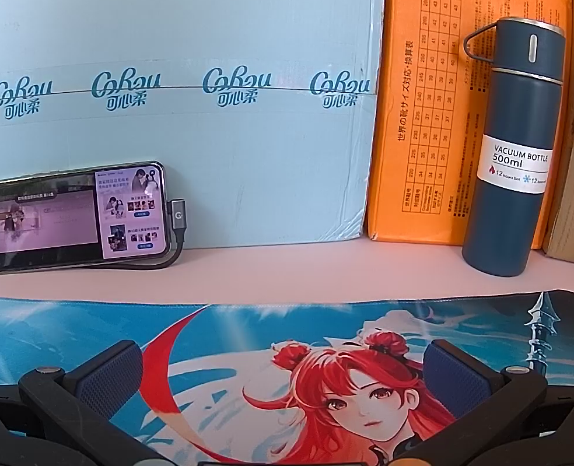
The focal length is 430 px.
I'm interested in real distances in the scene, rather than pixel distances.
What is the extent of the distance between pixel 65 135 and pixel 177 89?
0.318 feet

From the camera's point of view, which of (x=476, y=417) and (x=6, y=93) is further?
(x=6, y=93)

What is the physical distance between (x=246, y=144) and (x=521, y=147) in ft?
0.750

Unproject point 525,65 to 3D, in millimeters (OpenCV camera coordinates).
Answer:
(192, -136, 294)

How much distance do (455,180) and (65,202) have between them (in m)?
0.350

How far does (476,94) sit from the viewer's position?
36.9 cm

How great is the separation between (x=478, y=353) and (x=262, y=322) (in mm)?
139

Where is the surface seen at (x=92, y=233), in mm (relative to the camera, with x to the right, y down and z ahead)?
(-154, 0, 322)

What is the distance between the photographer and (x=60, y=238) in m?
0.315

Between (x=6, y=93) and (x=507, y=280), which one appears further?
(x=507, y=280)

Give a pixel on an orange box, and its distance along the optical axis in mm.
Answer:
(464, 114), 376 mm

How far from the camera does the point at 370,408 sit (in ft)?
0.663

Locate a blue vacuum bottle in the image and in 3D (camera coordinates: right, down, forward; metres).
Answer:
[511, 149], at (0.186, -0.069, 0.322)

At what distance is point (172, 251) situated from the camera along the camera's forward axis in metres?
0.347

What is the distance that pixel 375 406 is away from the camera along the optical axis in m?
0.203

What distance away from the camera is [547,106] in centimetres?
30.4

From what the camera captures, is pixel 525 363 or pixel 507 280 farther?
pixel 507 280

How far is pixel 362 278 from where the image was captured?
1.127 feet

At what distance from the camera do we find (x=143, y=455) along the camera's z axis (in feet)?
0.194
